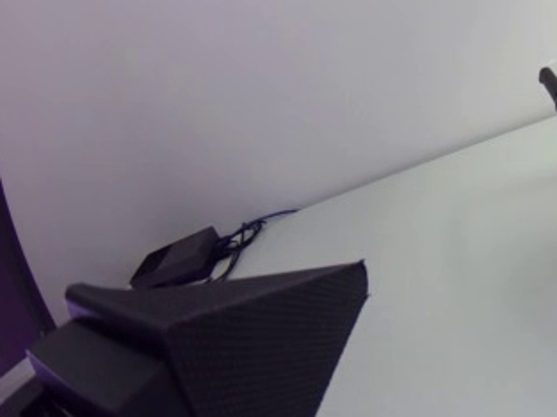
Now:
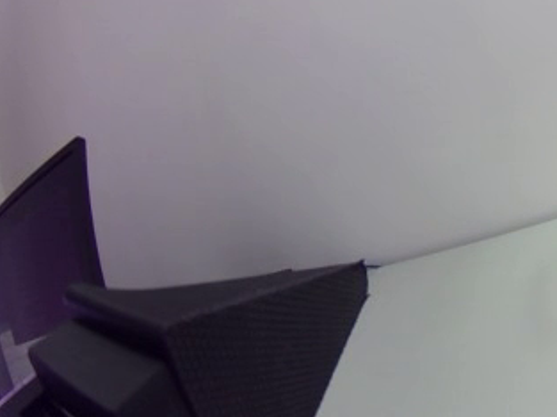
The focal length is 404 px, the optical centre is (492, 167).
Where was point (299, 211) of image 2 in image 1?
[208, 166]
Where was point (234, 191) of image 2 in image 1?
[141, 157]
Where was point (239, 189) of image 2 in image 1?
[146, 154]
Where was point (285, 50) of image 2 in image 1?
[176, 0]
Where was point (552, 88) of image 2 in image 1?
[458, 15]
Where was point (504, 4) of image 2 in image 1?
out of view
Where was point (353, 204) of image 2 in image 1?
[260, 152]
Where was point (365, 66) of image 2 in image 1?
[260, 7]
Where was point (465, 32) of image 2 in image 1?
out of view
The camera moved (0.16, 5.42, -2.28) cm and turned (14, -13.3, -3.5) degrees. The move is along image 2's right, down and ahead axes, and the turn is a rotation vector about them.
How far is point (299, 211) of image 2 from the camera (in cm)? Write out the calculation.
Same point in image 1: (208, 166)
Lens distortion: too large to triangulate
Depth ≈ 81.3 cm
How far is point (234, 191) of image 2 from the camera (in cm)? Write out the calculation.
Same point in image 1: (141, 157)
Lens distortion: too large to triangulate
Depth ≈ 80.4 cm
